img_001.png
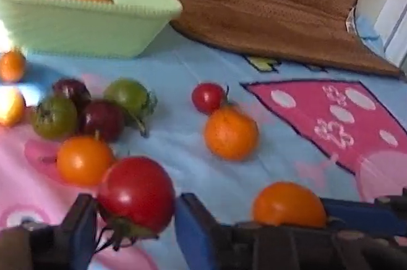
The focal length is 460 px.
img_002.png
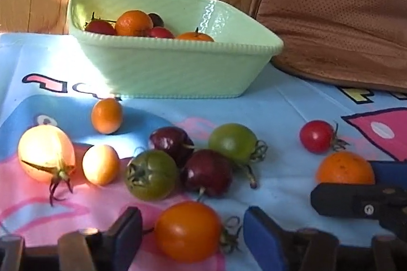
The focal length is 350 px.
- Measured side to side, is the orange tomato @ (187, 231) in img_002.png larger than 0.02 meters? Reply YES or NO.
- YES
